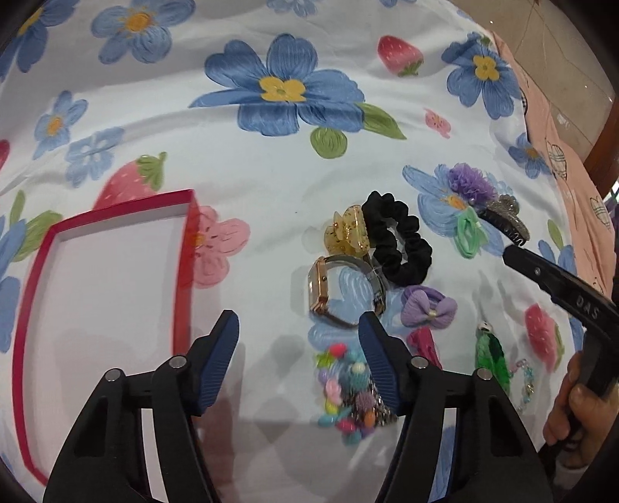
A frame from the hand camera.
Measured from the camera, the black scrunchie at (398, 247) is 8 inches away.
The estimated distance from the rose-gold watch at (329, 290) to the red-rimmed white tray at (185, 266) is 4 inches.
Judging by eye, the red-rimmed white tray at (185, 266) is 6 inches from the camera.
Seen from the camera, the purple bow at (427, 305) lies at a depth of 6 inches.
The depth of the rose-gold watch at (329, 290) is 7 inches.
Of the pair the spot at (147, 187) and the pink clip at (423, 341), the one farther out is the spot at (147, 187).
